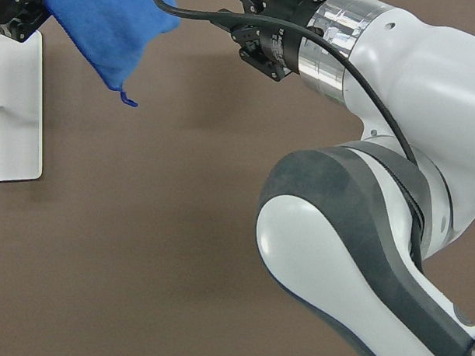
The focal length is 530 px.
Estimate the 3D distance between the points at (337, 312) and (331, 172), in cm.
8.1
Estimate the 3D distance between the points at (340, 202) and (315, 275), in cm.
4.5
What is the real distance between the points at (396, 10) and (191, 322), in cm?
63.6
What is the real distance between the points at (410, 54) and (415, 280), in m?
0.142
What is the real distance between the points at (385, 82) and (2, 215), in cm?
74.7
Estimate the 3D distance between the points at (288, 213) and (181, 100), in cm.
58.5
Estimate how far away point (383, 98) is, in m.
0.362
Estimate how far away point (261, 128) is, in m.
0.849
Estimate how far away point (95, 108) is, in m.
0.850
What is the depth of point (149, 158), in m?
0.848
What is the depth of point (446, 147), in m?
0.340
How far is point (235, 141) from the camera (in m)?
0.850
